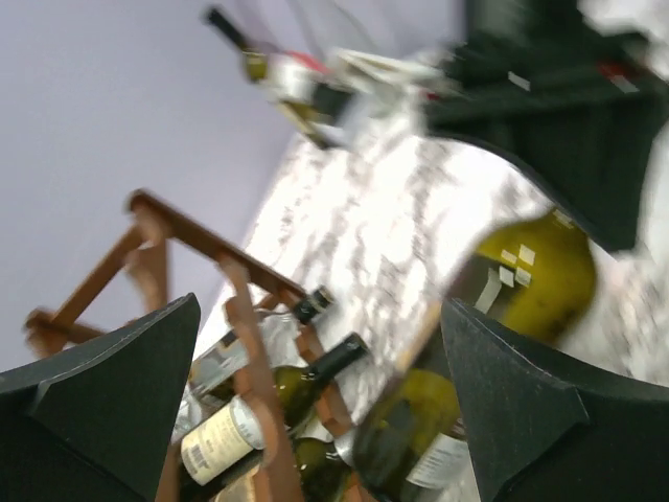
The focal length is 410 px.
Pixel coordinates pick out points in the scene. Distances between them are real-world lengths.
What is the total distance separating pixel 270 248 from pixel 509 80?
59.8 centimetres

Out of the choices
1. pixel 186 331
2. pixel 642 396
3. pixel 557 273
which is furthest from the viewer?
pixel 557 273

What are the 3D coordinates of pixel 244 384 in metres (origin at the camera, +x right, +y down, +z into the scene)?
(-0.082, 0.112, 0.357)

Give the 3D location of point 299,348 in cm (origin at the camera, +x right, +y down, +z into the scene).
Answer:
(-4.7, 11.2, 49.7)

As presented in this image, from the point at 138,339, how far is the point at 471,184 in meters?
0.465

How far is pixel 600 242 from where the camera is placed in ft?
0.660

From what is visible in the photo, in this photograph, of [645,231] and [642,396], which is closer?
[642,396]

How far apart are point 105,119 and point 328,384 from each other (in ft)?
1.784

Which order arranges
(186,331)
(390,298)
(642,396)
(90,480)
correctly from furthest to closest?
(390,298) > (186,331) > (90,480) > (642,396)

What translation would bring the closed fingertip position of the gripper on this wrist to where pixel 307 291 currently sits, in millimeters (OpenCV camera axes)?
(-38, 33, 459)

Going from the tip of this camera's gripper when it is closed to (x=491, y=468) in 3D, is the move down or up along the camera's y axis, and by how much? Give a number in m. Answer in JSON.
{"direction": "down", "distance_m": 0.035}

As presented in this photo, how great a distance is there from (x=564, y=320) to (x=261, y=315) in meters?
0.441

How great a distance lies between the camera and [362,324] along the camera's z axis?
508 millimetres

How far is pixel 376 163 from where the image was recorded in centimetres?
65.2

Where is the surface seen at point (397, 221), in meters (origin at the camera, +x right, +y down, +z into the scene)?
(0.081, -0.047, 0.557)

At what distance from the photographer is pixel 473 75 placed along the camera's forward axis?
0.577 ft

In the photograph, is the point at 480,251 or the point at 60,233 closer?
the point at 480,251

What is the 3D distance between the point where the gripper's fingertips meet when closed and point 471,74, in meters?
0.120

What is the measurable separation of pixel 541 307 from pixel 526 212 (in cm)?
25.7

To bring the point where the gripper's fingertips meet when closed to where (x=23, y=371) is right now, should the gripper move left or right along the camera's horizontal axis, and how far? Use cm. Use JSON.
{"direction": "left", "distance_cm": 5.8}

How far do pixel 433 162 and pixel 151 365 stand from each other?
1.693 ft

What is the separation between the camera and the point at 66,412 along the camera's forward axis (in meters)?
0.076

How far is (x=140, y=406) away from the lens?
0.345 ft

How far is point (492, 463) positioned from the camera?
0.333 feet

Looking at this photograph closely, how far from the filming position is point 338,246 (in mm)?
612

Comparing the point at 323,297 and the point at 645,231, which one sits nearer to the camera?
the point at 645,231

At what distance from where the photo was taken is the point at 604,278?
1.159ft
